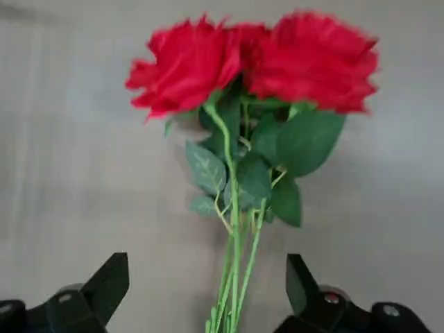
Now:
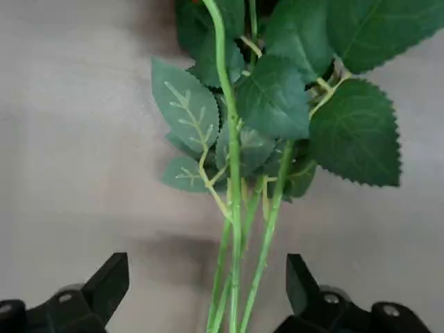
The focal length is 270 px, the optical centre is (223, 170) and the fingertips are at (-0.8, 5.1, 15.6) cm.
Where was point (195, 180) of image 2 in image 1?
[211, 210]
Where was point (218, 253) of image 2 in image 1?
[225, 253]
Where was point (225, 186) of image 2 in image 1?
[229, 214]
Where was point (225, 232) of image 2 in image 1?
[229, 241]
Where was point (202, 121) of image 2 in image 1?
[216, 175]
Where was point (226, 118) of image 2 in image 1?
[230, 178]
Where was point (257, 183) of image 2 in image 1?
[249, 212]
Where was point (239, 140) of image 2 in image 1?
[237, 191]
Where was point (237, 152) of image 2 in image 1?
[236, 197]
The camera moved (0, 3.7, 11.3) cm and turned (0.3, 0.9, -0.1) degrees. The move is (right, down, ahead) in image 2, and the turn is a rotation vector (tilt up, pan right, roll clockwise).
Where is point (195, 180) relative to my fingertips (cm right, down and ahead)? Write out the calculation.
Same point in image 1: (211, 210)
Lens distortion: small
Without the rotation = (211, 210) rotated by (-0.3, -0.9, 0.1) degrees = (207, 211)
Parallax in y = 211 - 180 = 31 px
Pixels from centre = 211 - 170 = 41 px
Depth = (focal length * move down - pixels from centre * move ahead) / parallax = (270 * 3.7 - 41 * 11.3) / 31 = (999 - 463.3) / 31 = 535.7 / 31 = 17.3 cm
Right of the camera = (x - centre x) * depth / focal length = (195 - 223) * 17.3 / 270 = -1.8 cm
Down from the camera = (y - centre y) * depth / focal length = (180 - 170) * 17.3 / 270 = 0.6 cm
From the fingertips = (right, down, depth) - fingertips = (-1.8, 0.6, 17.3) - (-0.8, 5.1, 15.6) = (-1.0, -4.5, 1.7) cm
Would the fingertips close on that exact spot? no
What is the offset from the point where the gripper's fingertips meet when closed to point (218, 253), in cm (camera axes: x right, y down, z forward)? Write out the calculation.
Same point in image 1: (225, 253)
Lens distortion: small
Without the rotation = (225, 253) rotated by (-0.3, -0.9, 0.1) degrees = (221, 255)
Parallax in x = 221 - 218 = 3 px, too small to triangulate
Estimated depth: about 19.9 cm
Right of the camera = (x - centre x) * depth / focal length = (218 - 223) * 19.9 / 270 = -0.4 cm
Down from the camera = (y - centre y) * depth / focal length = (253 - 170) * 19.9 / 270 = 6.1 cm
From the fingertips = (right, down, depth) - fingertips = (-0.4, 6.1, 19.9) - (-0.8, 5.1, 15.6) = (0.4, 1.0, 4.3) cm
Would the fingertips close on that exact spot? no
